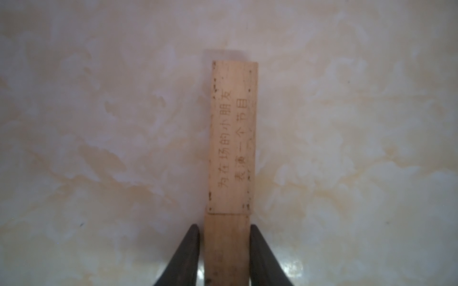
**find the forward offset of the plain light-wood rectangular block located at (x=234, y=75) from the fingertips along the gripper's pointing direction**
2.4 cm

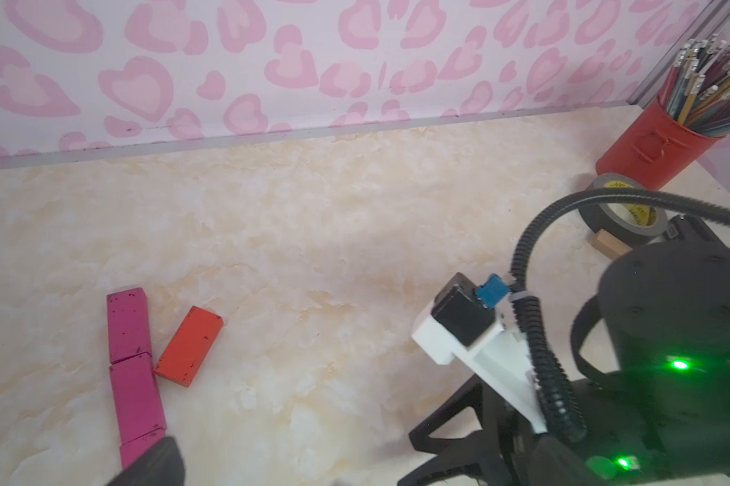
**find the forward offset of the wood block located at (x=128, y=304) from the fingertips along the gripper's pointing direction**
20.3 cm

